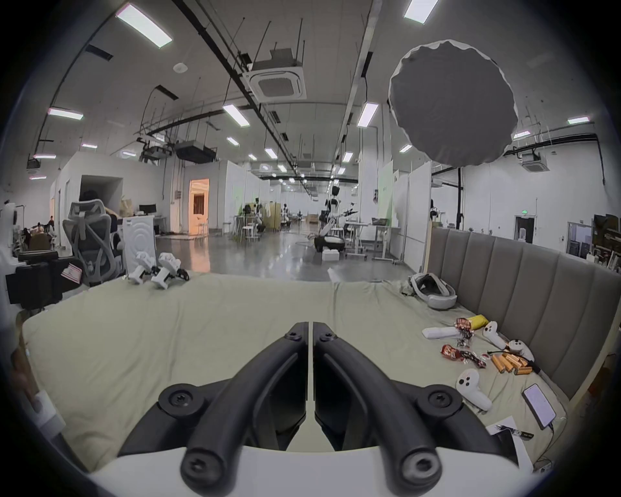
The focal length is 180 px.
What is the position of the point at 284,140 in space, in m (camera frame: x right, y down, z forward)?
(-1.132, -4.632, 6.964)

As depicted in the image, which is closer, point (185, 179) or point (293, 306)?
point (293, 306)

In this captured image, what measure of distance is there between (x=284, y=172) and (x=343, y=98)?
3.820 metres

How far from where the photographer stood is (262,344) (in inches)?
18.92

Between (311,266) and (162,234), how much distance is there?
625.9 cm

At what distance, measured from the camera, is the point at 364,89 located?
3825 mm

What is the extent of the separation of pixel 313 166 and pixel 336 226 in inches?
151.60

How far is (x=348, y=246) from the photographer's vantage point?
470.4cm

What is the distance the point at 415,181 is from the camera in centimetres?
270.7

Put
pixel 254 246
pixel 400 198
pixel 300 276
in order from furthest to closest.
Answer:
pixel 254 246, pixel 400 198, pixel 300 276

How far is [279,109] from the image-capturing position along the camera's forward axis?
17.798 feet

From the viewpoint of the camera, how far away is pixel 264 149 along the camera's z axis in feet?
21.912

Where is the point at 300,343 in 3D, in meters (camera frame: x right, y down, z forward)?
(-0.005, 0.047, 0.084)

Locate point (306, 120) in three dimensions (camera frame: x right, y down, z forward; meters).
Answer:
(-0.159, -4.926, 5.951)

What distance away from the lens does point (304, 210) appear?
23.635 ft

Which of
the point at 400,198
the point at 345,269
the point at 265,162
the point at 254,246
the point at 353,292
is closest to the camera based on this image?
the point at 353,292

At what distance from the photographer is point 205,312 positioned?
0.607 meters

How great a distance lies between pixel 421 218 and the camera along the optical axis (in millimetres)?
2501

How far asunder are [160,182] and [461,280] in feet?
28.515

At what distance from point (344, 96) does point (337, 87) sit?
21.12 inches

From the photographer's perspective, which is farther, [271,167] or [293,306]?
[271,167]

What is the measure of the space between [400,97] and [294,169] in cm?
701.3

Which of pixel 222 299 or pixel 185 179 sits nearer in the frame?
pixel 222 299
